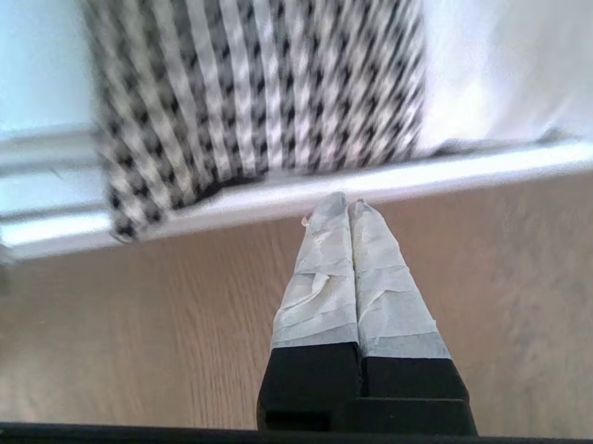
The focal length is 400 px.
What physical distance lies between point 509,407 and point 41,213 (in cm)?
59.7

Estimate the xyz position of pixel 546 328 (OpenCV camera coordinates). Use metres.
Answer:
(0.343, 0.147, 0.535)

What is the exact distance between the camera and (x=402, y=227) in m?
0.504

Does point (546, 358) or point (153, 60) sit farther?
point (546, 358)

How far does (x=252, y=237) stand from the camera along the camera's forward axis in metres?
0.471

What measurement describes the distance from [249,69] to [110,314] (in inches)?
12.59

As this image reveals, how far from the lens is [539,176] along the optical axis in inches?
21.23

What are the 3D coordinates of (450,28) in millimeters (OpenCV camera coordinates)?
(114, -144, 296)

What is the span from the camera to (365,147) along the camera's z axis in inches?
12.45

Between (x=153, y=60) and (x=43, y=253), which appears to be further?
(x=43, y=253)

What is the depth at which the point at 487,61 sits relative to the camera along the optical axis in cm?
30.6

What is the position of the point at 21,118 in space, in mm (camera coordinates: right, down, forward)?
(-241, -91, 357)

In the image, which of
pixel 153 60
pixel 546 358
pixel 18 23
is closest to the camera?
pixel 153 60

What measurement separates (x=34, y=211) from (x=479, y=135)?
396 millimetres

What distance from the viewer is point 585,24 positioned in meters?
0.318

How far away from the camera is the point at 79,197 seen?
0.374 m

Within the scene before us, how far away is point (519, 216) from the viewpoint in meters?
0.534

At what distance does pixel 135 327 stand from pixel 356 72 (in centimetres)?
35.2

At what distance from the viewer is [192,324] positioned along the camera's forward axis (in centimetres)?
45.7

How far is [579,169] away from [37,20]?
0.664 meters

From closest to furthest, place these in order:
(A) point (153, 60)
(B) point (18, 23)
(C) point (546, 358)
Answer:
(A) point (153, 60), (B) point (18, 23), (C) point (546, 358)

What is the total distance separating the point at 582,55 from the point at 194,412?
20.17 inches
